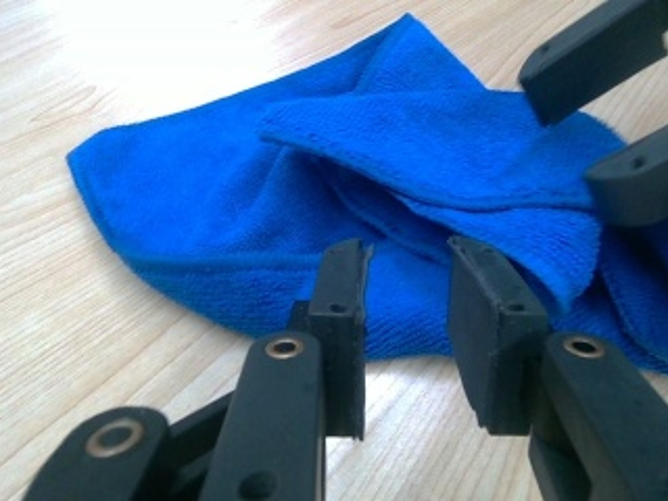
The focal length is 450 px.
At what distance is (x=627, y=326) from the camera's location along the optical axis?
0.479 feet

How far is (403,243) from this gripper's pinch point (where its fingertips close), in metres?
0.06

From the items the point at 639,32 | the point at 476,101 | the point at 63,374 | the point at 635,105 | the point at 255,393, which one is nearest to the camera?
the point at 255,393

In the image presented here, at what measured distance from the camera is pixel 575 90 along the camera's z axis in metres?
0.14

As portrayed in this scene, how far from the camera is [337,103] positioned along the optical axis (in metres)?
0.17

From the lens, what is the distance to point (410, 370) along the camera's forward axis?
149mm

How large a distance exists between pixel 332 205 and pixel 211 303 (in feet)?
0.19

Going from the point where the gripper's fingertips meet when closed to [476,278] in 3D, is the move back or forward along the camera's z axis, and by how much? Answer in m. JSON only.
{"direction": "back", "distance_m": 0.031}

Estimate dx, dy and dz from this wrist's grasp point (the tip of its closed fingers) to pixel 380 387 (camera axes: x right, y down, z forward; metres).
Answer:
(-0.001, 0.038, 0.037)

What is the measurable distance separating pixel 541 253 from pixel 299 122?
9.2 cm

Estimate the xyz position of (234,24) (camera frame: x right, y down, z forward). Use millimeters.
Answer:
(-62, -144, 290)

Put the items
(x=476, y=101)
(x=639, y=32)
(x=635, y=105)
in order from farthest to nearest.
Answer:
(x=635, y=105) > (x=476, y=101) > (x=639, y=32)

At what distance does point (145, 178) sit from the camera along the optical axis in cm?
20.1

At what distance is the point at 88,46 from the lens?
278 millimetres

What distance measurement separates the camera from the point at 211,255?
158 millimetres

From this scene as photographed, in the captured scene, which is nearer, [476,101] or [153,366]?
[153,366]

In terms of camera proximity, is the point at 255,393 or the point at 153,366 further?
the point at 153,366

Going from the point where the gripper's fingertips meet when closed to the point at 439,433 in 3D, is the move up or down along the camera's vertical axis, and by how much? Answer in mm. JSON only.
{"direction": "down", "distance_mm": 50}

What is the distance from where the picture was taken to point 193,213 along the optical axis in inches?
7.37

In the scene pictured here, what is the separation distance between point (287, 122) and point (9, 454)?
0.14m

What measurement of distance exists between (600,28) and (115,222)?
182 millimetres

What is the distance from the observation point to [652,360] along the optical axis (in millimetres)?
141

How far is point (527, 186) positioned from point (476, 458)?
0.298ft

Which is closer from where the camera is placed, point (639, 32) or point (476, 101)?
point (639, 32)

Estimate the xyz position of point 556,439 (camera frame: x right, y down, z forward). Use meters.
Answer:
(0.033, 0.028, 0.065)

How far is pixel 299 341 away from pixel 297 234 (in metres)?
0.10

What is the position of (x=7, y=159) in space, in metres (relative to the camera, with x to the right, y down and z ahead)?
(-0.152, -0.042, 0.220)
